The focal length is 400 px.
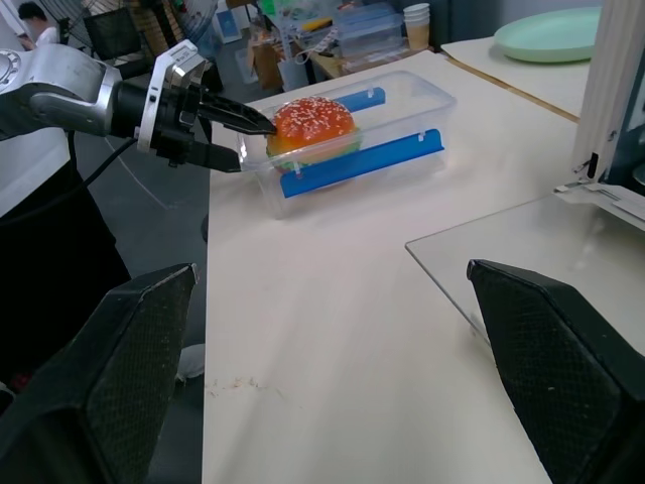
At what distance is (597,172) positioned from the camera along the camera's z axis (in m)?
0.263

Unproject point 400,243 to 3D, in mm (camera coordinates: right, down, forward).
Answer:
(66, 3, 310)

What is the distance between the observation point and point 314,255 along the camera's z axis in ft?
1.066

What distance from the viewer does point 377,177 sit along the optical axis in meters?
0.397

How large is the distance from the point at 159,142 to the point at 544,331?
0.346 meters

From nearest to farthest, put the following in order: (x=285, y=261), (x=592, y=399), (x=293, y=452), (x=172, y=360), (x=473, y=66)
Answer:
1. (x=592, y=399)
2. (x=172, y=360)
3. (x=293, y=452)
4. (x=285, y=261)
5. (x=473, y=66)

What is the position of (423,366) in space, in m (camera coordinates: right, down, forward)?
(0.060, 0.071, 0.221)

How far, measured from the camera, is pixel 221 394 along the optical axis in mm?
240

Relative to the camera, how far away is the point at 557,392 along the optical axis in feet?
0.220

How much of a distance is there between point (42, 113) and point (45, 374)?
350mm

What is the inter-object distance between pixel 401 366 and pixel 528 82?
0.438m

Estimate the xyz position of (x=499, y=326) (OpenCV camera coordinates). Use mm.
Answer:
(40, 19, 87)

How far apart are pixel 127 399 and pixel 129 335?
1.0 cm

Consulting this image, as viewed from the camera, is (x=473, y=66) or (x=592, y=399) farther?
(x=473, y=66)

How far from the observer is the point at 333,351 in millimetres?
245

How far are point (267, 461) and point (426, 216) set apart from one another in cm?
21.9

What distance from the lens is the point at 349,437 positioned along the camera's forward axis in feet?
0.658

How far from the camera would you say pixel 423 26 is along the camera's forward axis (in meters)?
1.022

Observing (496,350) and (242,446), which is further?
(242,446)

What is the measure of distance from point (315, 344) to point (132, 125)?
252 millimetres

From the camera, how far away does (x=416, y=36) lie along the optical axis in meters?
1.043

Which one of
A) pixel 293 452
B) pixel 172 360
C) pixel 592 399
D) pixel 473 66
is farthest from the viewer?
pixel 473 66

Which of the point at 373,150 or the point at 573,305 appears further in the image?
the point at 373,150
